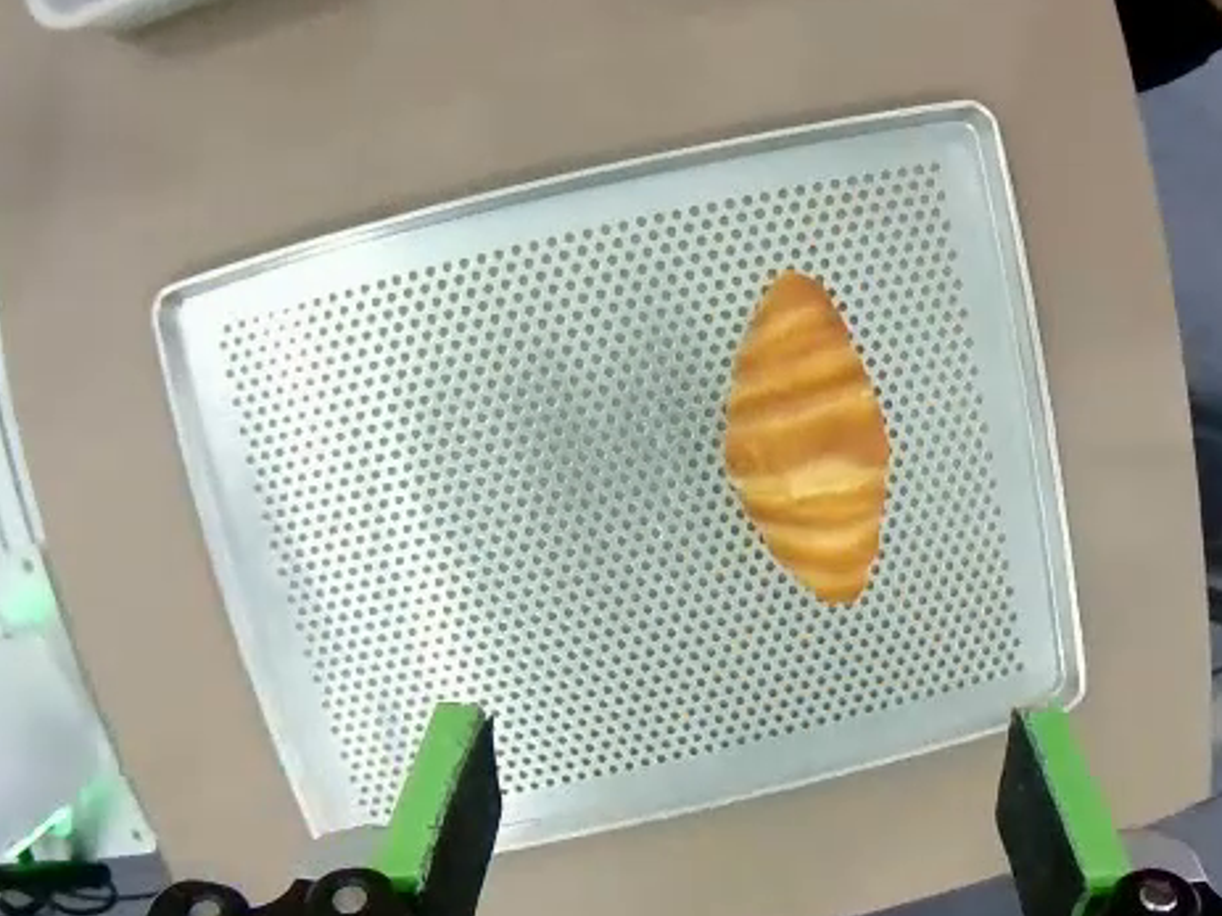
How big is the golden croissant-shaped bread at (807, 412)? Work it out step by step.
Physical size ≈ 13.4 cm
Opposite edges: (807, 275), (807, 584)
Size in the image = 584 − 275 = 309 px
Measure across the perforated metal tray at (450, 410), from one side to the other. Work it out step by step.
Physical size ≈ 30.7 cm
Opposite edges: (565, 178), (704, 805)
Size in the image = √((704 − 565)² + (805 − 178)²) = 642 px
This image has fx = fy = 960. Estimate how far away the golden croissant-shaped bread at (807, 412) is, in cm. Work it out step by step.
Depth = focal length × physical size ÷ size in the image = 960 × 13.4 ÷ 309 = 41.6 cm
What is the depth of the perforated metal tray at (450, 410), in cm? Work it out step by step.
Depth = focal length × physical size ÷ size in the image = 960 × 30.7 ÷ 642 = 45.9 cm
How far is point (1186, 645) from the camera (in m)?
0.482
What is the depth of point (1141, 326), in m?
0.451
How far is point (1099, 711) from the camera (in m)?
0.481
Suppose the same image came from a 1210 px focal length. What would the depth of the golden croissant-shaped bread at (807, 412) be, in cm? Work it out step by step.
Depth = focal length × physical size ÷ size in the image = 1210 × 13.4 ÷ 309 = 52.5 cm
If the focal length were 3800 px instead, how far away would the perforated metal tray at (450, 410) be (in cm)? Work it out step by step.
Depth = focal length × physical size ÷ size in the image = 3800 × 30.7 ÷ 642 = 181.7 cm
